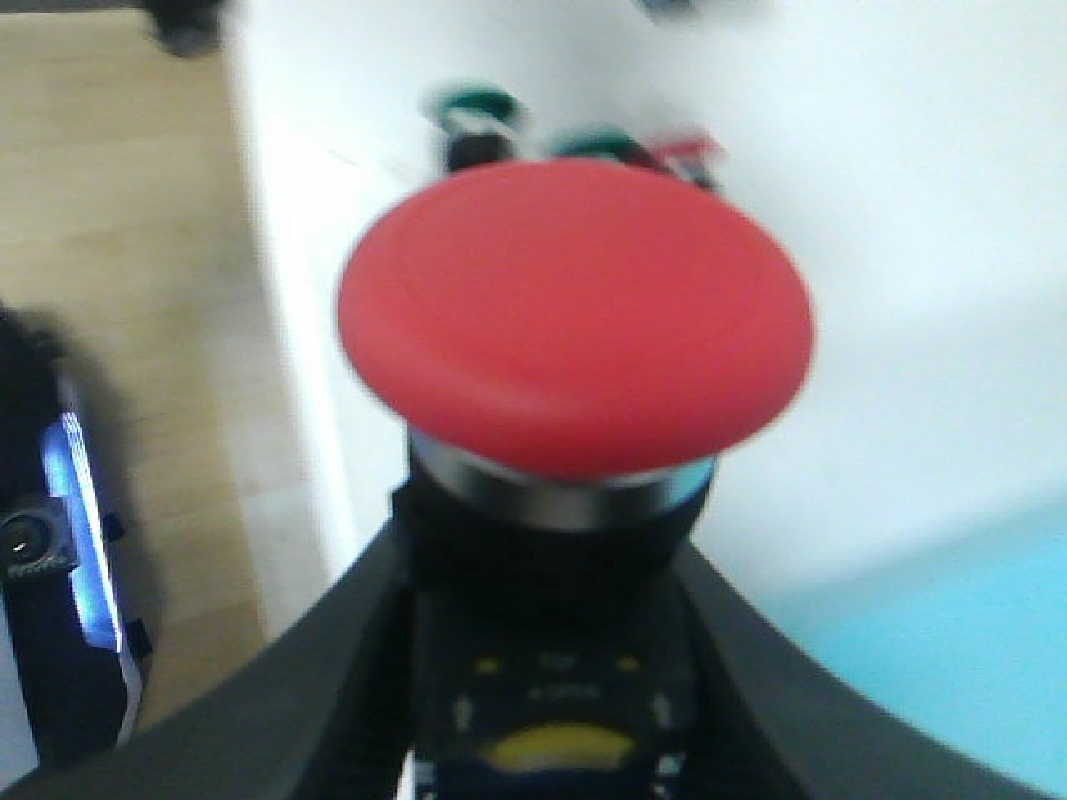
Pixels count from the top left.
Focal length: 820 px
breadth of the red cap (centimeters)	4.4
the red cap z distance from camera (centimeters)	7.3
